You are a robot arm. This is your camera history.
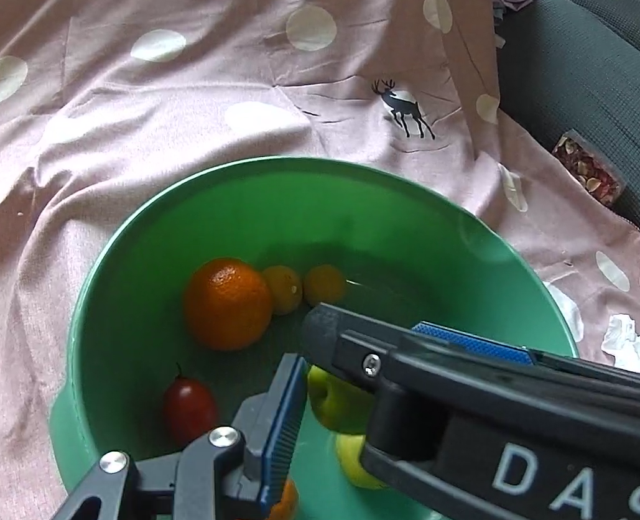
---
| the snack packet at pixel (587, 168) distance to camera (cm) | 43.2 |
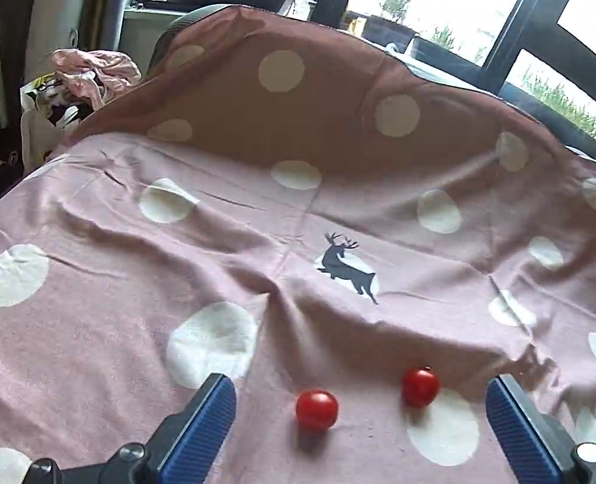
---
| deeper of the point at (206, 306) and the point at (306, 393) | point at (206, 306) |
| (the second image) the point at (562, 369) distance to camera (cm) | 29.1 |
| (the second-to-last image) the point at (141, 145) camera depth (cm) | 28.5 |
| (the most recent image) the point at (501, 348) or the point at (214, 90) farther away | point at (214, 90) |
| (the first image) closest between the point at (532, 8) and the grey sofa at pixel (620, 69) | grey sofa at pixel (620, 69) |
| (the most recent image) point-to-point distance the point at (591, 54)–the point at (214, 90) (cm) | 125.4 |
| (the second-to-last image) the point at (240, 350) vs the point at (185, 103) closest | point at (240, 350) |
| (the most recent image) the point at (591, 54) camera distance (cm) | 82.6 |
